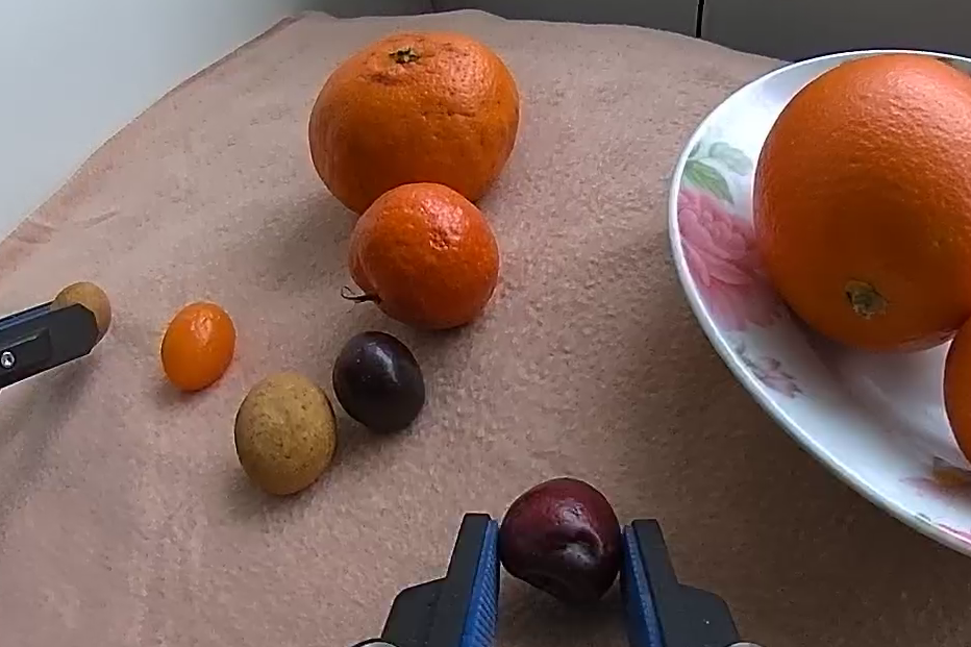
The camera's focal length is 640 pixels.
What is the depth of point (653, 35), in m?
0.263
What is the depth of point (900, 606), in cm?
10.9
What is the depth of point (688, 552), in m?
0.127
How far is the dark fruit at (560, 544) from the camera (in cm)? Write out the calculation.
Actual size ≈ 2.1 cm
Opposite edges: (538, 587), (591, 487)
Apparent size = √((591 − 538)² + (587 − 487)²) = 113 px
Depth = focal length × actual size / apparent size = 640 × 2.1 / 113 = 11.9 cm
